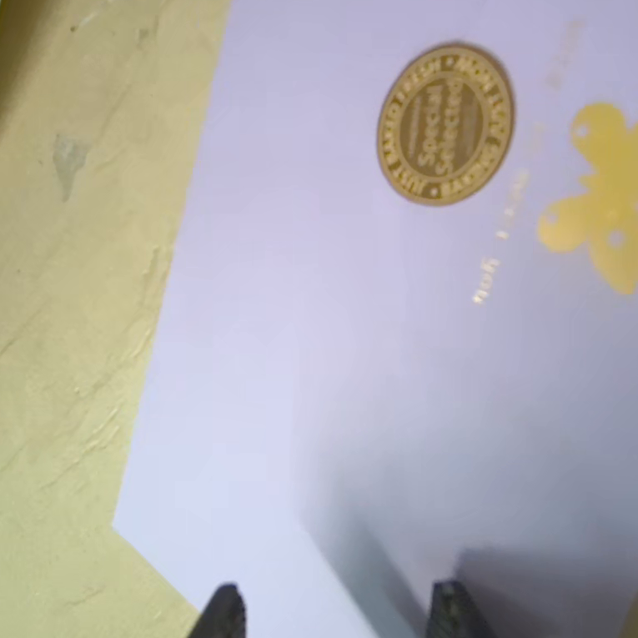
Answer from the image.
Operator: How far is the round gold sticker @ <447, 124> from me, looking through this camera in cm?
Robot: 9.7
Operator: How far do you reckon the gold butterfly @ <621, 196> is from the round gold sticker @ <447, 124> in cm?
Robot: 3.0
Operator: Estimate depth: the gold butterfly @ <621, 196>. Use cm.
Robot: 8.2
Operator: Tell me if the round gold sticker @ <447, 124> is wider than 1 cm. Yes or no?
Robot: Yes
